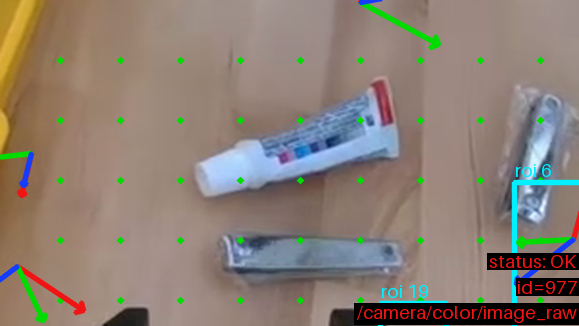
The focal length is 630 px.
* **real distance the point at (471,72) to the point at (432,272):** 12 centimeters.
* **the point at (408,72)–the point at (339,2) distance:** 5 centimeters.
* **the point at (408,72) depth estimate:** 33 centimeters.
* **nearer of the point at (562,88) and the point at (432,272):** The point at (432,272).
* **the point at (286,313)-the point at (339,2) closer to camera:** The point at (286,313).
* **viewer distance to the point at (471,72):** 35 centimeters.
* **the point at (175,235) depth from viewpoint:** 26 centimeters.
